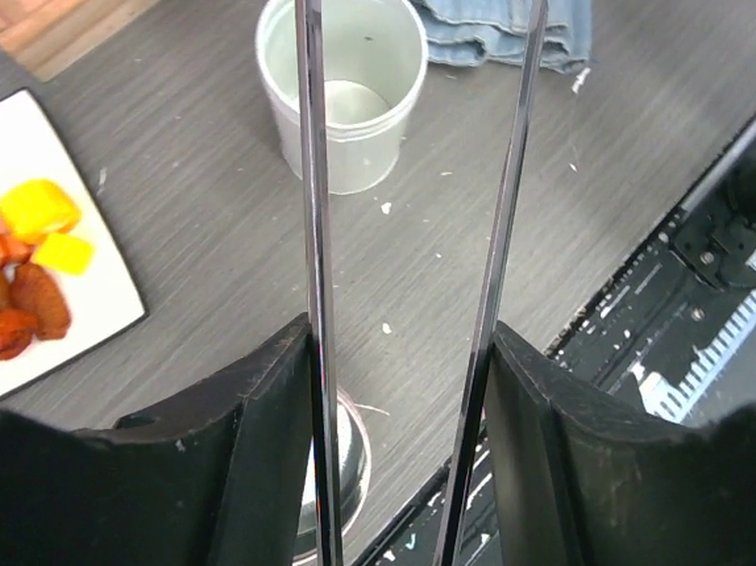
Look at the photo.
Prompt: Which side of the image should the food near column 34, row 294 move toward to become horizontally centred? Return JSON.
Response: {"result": "right"}

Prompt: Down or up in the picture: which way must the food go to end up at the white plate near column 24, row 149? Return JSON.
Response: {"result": "up"}

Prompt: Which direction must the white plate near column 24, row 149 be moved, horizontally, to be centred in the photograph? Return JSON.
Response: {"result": "right"}

